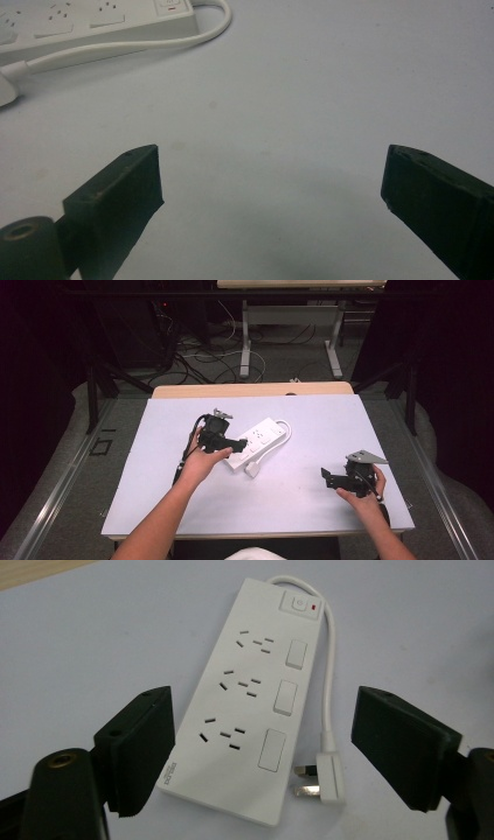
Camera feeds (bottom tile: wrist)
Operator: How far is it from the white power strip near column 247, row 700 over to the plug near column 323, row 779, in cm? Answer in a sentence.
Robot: Between the white power strip near column 247, row 700 and the plug near column 323, row 779, the distance is 7.8 cm.
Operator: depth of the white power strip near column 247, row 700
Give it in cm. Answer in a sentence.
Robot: The camera is separated from the white power strip near column 247, row 700 by 19.5 cm.
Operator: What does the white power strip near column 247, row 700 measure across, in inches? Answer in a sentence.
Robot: The white power strip near column 247, row 700 is approximately 3.3 in in width.
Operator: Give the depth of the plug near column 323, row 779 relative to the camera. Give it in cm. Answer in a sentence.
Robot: In camera coordinates, the plug near column 323, row 779 has a depth of 16.7 cm.
